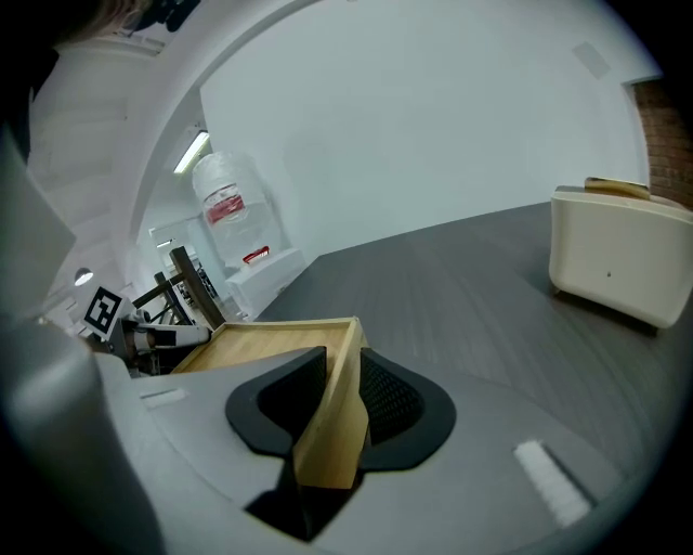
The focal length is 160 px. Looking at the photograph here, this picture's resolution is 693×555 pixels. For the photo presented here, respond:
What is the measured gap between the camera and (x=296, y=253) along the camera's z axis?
2.057ft

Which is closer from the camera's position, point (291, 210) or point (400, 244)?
point (400, 244)

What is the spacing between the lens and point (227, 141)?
58.5 centimetres

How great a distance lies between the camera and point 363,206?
2.007 feet

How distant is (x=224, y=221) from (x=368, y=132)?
0.59 m

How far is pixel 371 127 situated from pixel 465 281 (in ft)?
1.93

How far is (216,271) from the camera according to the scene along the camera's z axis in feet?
11.80

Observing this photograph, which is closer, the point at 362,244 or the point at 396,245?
the point at 396,245

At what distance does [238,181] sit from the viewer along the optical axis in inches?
18.19

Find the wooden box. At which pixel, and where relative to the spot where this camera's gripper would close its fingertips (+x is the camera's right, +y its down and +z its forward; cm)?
(271, 341), offset (-6.7, 1.3, 3.9)

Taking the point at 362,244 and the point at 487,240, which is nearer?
the point at 487,240

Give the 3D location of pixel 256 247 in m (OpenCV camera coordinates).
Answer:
(-0.325, -0.093, 0.542)

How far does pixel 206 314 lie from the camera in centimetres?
143.1

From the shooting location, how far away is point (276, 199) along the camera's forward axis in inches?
26.76

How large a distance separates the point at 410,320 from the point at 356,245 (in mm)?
509

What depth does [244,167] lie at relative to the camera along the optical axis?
477 millimetres

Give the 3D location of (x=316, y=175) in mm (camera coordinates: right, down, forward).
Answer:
(-121, -393, 593)

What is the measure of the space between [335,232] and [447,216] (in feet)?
1.49
